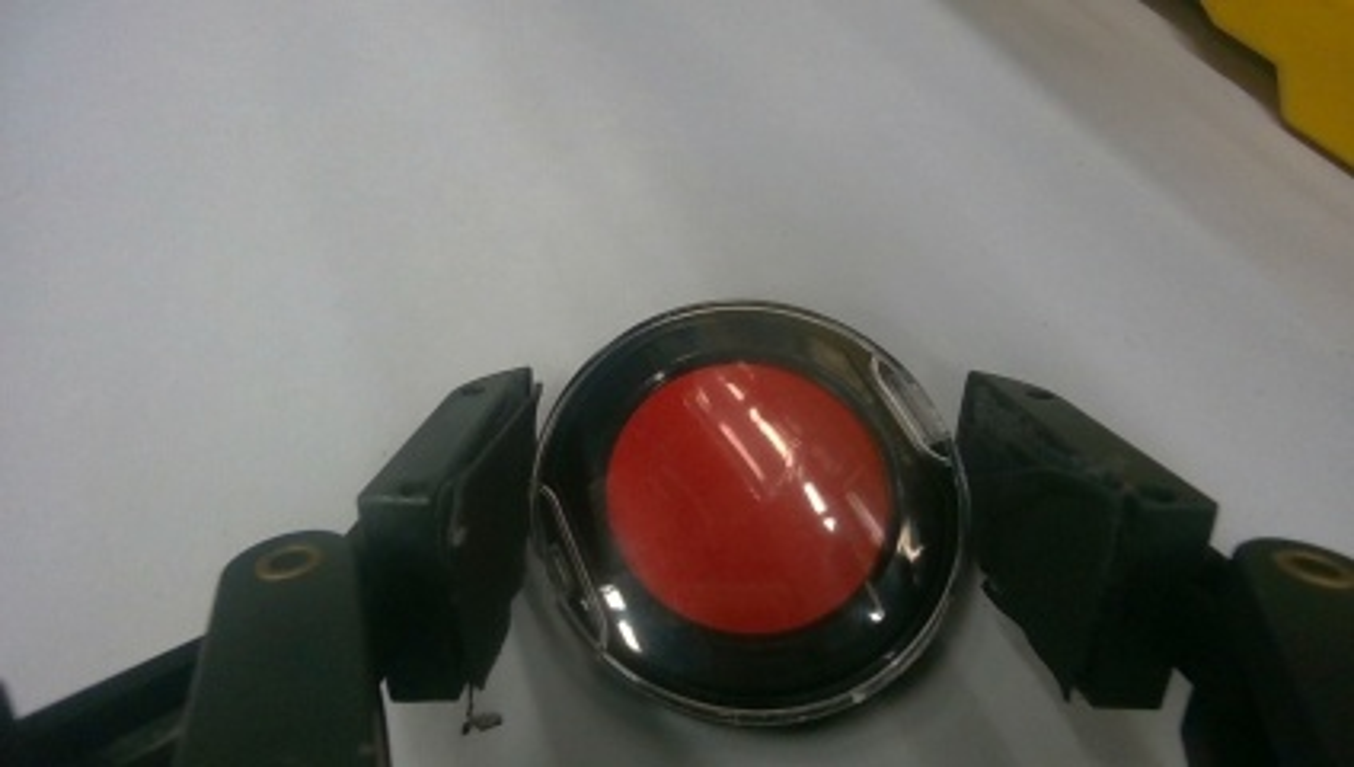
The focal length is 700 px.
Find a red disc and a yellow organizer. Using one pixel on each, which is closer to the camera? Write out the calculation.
Red disc: pixel (748, 500), depth ~ 8.5 cm
Yellow organizer: pixel (1310, 36), depth ~ 13.3 cm
Comparison: 8.5 < 13.3
Answer: red disc
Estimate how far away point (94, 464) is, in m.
0.111
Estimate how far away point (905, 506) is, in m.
0.084
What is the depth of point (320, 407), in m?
0.115
